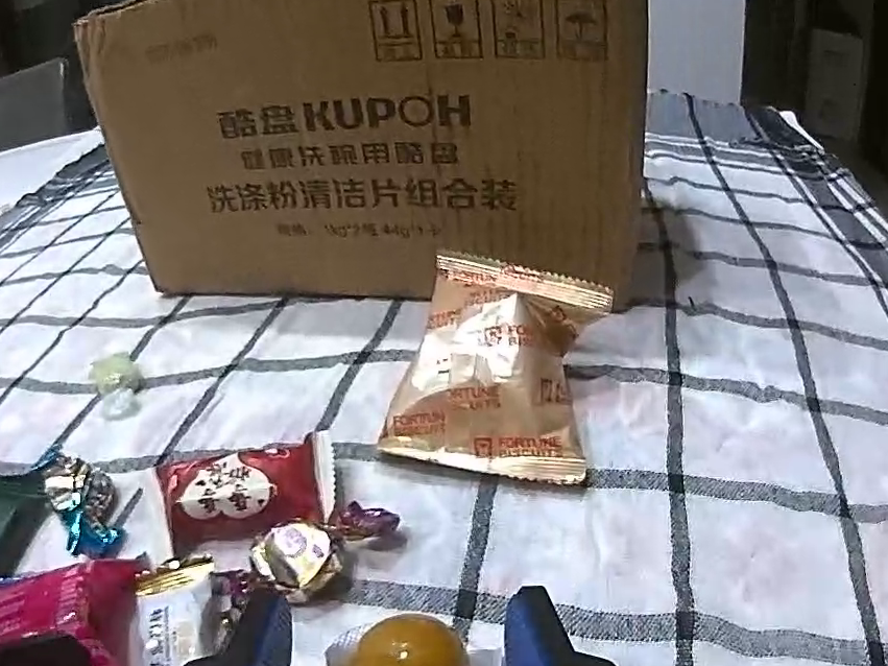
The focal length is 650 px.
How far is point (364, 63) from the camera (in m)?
0.20
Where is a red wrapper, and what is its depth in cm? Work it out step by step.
Position in the image: (234, 495)
Opposite edges: (165, 511), (333, 475)
Size in the image = √((333 - 165)² + (511 - 475)²) = 172 px
Physical size ≈ 5.2 cm
Depth = focal length · physical size / size in the image = 650 · 5.2 / 172 = 19.7 cm
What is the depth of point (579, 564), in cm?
17.0
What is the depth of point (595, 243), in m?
0.23
